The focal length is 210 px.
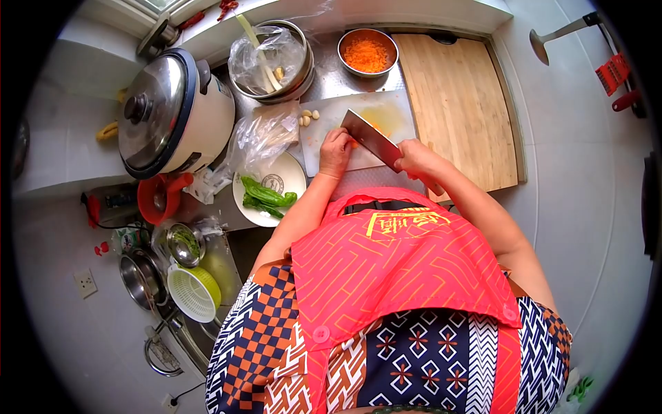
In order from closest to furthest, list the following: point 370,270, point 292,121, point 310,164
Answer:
point 370,270 → point 292,121 → point 310,164

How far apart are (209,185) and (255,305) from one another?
0.455 metres

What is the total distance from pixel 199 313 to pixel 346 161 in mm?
732

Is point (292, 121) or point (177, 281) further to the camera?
point (177, 281)

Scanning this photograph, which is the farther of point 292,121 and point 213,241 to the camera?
point 213,241

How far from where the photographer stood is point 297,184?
52.1 centimetres

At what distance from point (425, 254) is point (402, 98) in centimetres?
47.4

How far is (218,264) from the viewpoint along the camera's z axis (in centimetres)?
60.3

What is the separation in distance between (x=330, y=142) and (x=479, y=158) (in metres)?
0.427

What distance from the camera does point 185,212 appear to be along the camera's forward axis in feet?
1.842

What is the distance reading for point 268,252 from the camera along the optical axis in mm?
342

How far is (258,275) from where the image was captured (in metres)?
0.217

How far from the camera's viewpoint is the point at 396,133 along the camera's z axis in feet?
1.658

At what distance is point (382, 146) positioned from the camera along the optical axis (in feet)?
1.732

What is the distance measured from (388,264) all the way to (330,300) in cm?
6.3

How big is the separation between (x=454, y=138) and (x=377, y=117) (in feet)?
0.726

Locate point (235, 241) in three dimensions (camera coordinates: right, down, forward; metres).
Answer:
(-0.506, 0.179, 0.974)

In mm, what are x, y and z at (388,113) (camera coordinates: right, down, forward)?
(134, -238, 497)

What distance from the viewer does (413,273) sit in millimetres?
147

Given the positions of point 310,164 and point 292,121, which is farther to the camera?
point 310,164

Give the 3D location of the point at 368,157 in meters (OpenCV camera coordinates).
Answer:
(0.080, -0.121, 0.512)

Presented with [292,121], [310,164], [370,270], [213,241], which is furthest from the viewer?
[213,241]

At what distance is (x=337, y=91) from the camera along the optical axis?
1.634 ft
